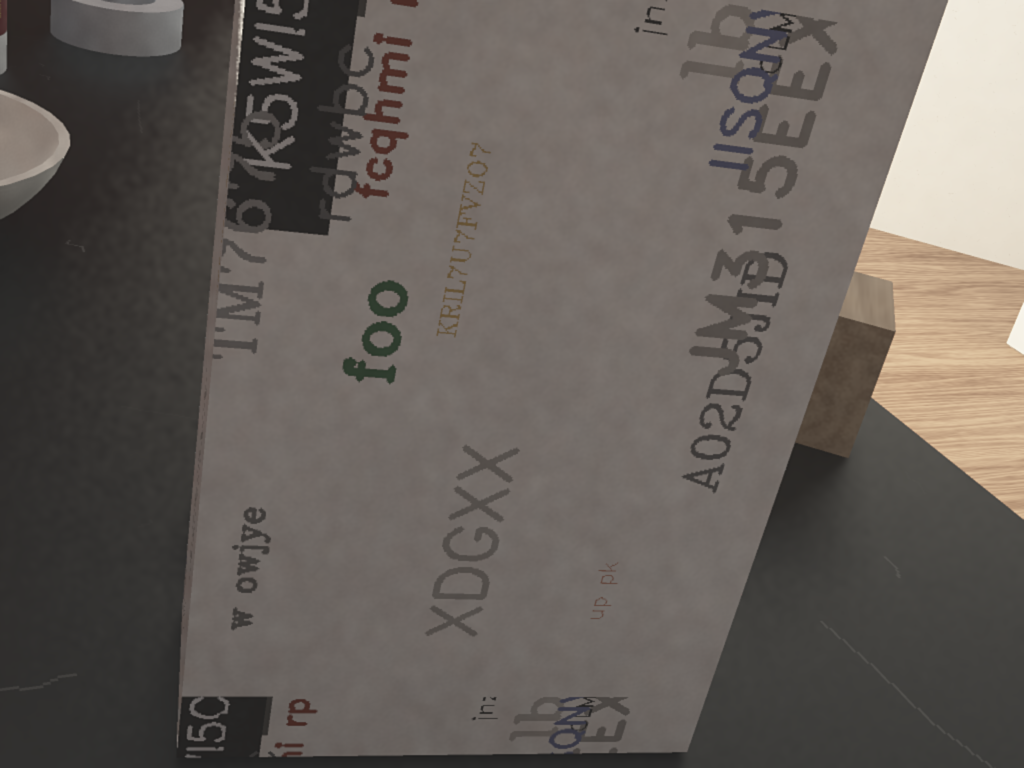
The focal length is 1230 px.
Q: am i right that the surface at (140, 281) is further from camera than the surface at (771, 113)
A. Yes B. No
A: A.
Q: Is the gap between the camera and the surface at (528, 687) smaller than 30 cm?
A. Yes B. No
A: A.
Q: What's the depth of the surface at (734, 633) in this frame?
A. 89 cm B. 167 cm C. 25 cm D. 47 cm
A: C.
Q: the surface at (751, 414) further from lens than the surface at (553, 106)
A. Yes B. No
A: A.
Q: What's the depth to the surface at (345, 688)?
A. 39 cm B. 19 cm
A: B.
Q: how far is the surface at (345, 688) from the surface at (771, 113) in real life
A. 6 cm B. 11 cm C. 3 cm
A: B.
